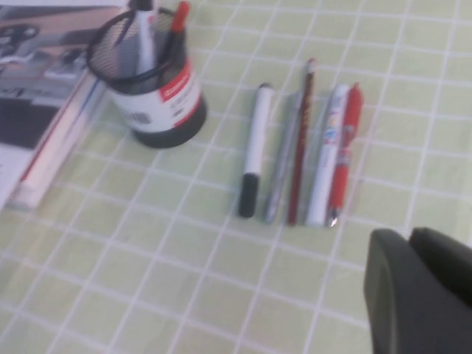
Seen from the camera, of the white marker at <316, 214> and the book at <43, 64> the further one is the book.
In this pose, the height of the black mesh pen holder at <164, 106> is 4.2 inches.
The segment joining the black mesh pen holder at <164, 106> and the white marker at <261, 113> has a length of 3.7 inches.
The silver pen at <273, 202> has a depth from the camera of 15.2 inches.
